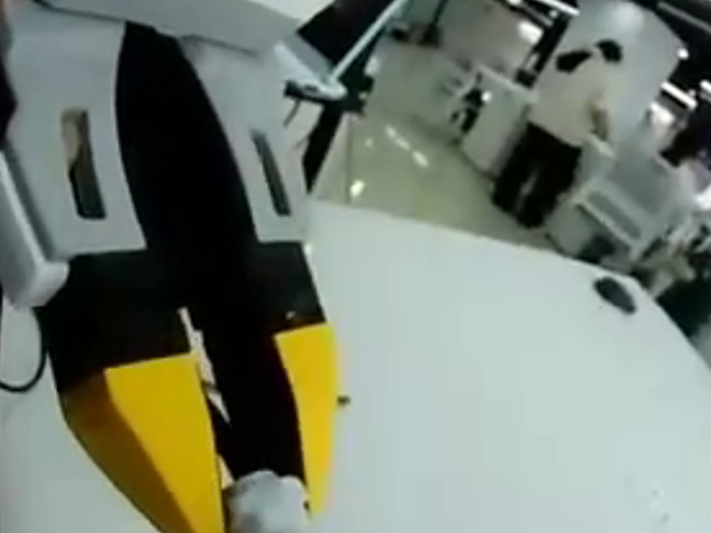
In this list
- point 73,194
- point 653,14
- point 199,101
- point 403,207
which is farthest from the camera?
point 653,14

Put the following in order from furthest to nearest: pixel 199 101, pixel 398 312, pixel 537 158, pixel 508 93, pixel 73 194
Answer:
pixel 508 93
pixel 537 158
pixel 398 312
pixel 199 101
pixel 73 194

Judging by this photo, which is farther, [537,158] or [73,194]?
[537,158]

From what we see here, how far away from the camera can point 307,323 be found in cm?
13.6

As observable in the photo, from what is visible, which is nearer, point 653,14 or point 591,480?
point 591,480

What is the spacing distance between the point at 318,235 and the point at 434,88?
454.8cm

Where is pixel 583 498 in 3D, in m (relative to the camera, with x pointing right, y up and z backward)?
(0.223, -0.208, -0.452)

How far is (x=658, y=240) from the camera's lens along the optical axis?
285.3cm

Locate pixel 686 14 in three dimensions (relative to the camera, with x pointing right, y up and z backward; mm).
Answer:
(3309, 2671, -4300)

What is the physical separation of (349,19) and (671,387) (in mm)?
730

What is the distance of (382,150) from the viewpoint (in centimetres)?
372.4

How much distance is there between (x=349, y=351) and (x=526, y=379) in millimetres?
223

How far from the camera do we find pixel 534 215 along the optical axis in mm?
3585

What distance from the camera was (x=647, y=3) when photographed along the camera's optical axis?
181.48 inches

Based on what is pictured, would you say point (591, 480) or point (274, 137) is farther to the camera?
point (591, 480)

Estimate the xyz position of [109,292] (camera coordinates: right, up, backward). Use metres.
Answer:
(-0.046, -0.004, -0.096)

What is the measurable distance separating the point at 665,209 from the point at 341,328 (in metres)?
2.83

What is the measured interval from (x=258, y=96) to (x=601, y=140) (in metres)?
3.62

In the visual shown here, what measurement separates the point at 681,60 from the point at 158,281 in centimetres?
623.3

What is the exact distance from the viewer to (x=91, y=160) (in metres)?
0.10

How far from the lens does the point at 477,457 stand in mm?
437

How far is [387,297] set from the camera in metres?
0.58

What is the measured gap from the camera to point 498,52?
16.877ft
